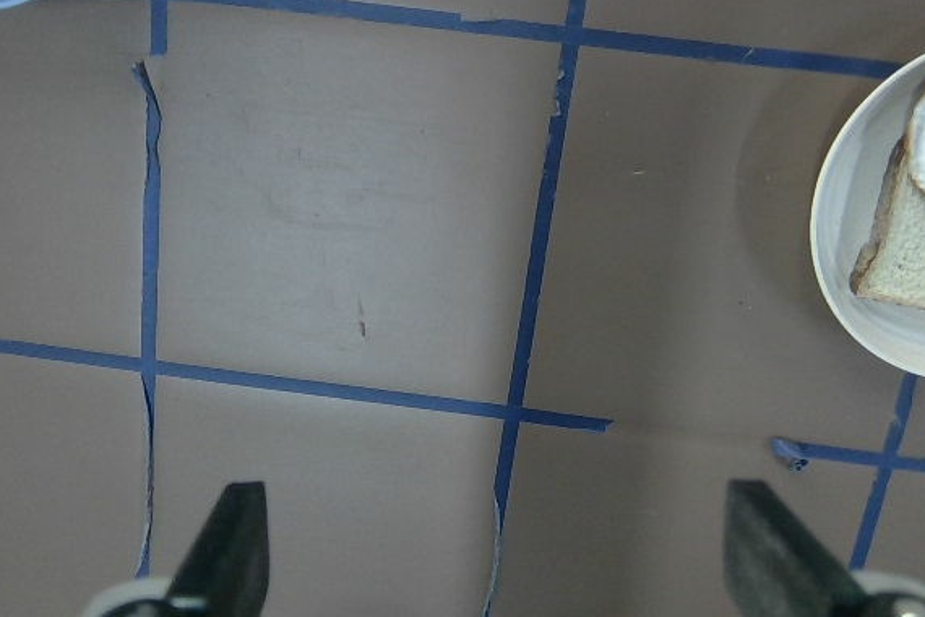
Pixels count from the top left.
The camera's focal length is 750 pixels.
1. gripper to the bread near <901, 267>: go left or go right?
right
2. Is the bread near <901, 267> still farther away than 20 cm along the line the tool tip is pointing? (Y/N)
Y
